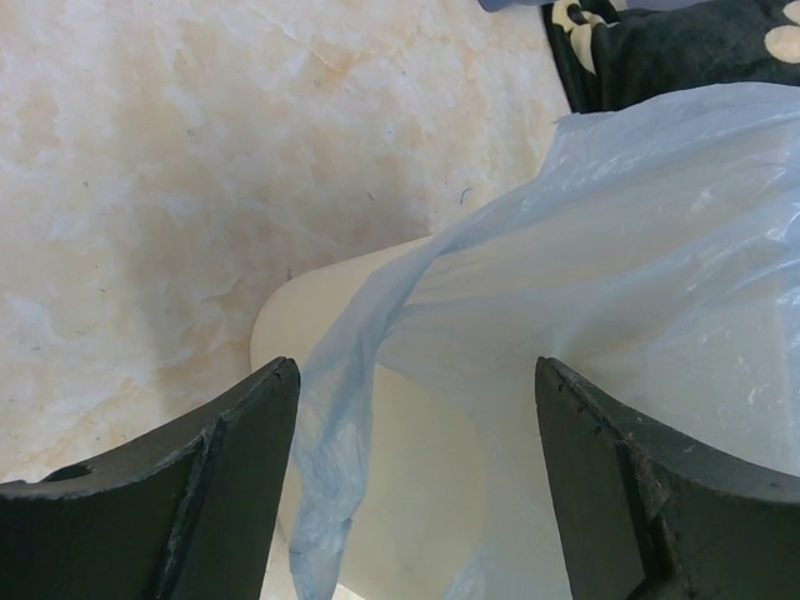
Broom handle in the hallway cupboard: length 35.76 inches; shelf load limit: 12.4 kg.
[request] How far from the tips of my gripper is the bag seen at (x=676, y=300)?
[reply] About 6.9 centimetres from the bag seen at (x=676, y=300).
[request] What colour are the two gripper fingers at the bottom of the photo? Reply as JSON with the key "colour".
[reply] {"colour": "black"}
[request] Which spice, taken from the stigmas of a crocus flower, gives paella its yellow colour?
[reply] Saffron
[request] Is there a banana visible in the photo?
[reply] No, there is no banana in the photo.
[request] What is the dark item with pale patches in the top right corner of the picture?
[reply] It is a piece of soft, dark fabric with pale patches on it.
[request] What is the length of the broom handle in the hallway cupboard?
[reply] 35.76 inches
